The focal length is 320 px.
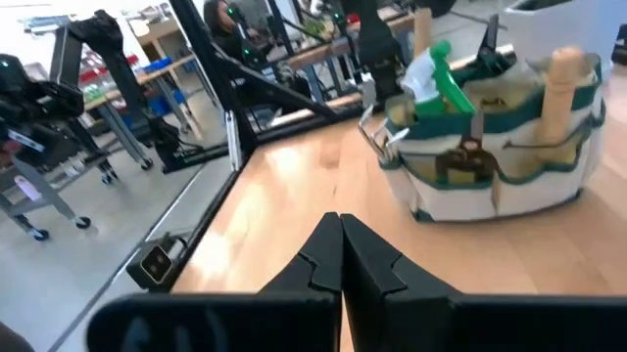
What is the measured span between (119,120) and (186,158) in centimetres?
366.7

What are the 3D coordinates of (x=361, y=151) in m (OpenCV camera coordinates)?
(0.090, -0.043, 0.586)

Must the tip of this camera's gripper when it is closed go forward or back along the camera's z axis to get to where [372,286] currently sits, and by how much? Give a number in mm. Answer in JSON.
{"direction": "back", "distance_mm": 41}

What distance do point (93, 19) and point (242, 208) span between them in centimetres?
55.5

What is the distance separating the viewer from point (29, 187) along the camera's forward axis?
312.6 cm

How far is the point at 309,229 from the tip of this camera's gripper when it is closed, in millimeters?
336

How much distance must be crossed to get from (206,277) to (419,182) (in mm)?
308

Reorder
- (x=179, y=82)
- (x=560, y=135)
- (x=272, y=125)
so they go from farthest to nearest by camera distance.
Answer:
1. (x=179, y=82)
2. (x=272, y=125)
3. (x=560, y=135)

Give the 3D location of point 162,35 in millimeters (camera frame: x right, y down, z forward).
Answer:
(-2291, -2115, 4813)

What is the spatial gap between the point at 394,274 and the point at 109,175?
4.812 metres

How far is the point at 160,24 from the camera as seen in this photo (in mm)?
4768

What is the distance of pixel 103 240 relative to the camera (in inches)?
111.09

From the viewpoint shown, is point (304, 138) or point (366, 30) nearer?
point (366, 30)

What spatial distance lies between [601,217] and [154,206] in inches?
129.52

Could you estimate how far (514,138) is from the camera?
0.256 meters

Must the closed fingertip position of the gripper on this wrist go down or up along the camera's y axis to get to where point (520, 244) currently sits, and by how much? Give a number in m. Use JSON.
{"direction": "down", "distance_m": 0.049}

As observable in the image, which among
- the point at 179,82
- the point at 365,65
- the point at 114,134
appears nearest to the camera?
the point at 365,65

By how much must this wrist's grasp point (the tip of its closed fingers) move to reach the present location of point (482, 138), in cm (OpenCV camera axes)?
(13.2, -4.8, 15.5)

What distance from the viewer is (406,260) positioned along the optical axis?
0.237 feet

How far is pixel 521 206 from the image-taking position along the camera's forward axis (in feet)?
1.019

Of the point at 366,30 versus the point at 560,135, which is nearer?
the point at 560,135

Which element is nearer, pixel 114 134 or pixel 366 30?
pixel 366 30

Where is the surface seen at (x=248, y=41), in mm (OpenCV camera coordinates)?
(-427, -887, 2117)

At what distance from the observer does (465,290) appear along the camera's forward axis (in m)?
0.279

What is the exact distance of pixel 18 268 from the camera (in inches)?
115.30

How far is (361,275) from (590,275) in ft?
0.921

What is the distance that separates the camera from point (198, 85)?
18.170 feet
